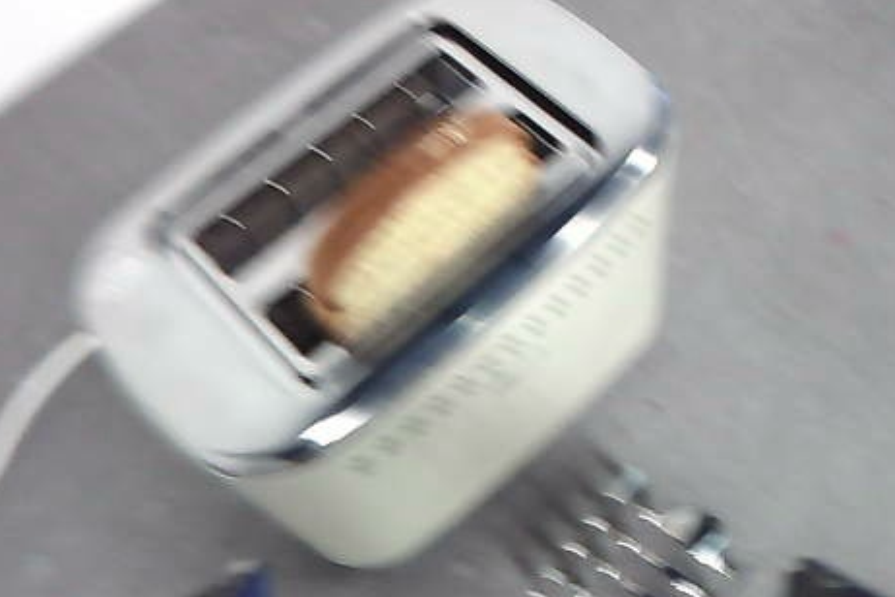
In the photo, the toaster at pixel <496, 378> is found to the left of the gripper.
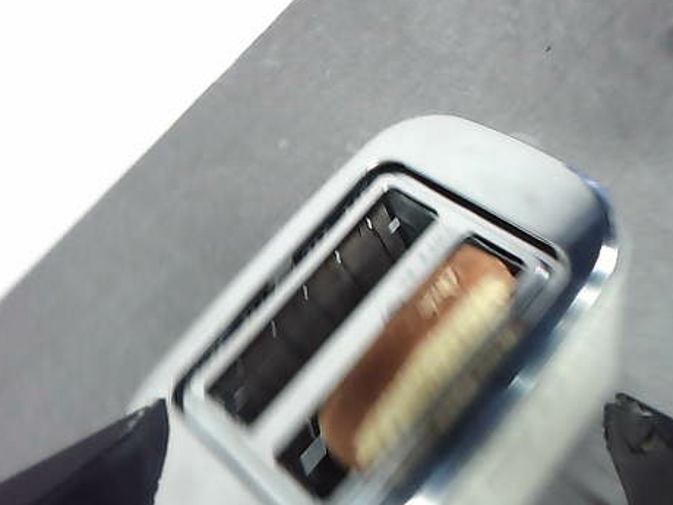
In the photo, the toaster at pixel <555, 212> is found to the right of the gripper.
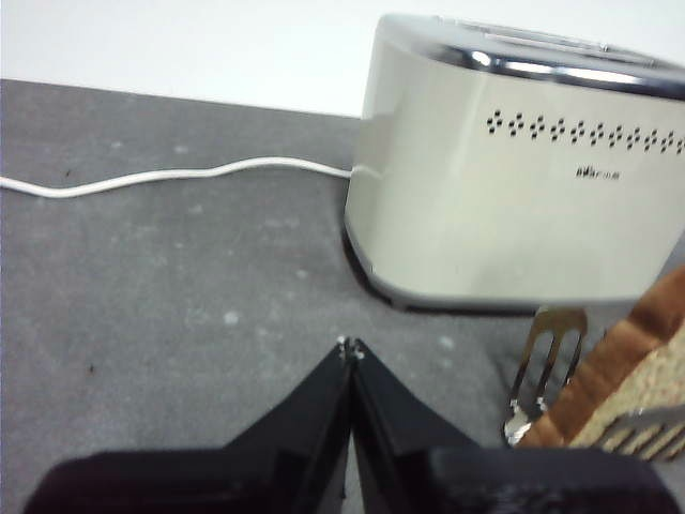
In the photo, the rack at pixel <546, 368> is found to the right of the gripper.
